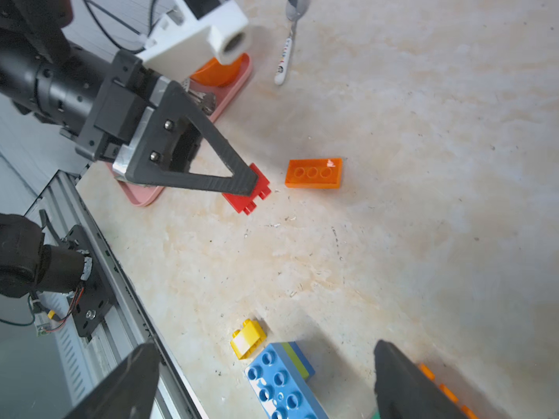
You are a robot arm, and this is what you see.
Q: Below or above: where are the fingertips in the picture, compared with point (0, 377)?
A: Above.
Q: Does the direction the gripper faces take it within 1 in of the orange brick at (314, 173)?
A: No.
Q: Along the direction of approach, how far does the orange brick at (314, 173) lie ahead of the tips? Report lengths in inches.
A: 8.7
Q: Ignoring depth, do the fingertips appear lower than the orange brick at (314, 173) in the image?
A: Yes.
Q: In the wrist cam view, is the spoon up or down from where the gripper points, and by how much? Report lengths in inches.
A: up by 4.9
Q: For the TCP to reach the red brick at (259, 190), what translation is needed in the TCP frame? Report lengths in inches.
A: left by 0.3, up by 0.3, forward by 4.2
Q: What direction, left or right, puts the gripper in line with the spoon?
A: right
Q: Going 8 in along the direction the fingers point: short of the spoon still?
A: Yes.
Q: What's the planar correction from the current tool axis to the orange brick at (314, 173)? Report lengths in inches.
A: right by 2.1, down by 0.9
